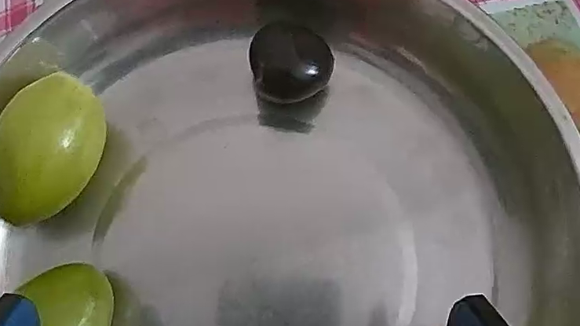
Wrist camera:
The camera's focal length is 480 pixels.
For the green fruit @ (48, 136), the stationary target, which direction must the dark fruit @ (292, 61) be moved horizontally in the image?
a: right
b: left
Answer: b
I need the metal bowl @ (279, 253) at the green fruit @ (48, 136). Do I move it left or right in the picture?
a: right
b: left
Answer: b
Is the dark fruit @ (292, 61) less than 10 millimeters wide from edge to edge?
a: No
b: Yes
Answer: a
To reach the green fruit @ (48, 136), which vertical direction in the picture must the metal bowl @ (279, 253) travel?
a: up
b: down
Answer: a
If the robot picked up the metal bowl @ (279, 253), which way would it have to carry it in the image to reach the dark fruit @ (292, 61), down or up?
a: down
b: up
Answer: b
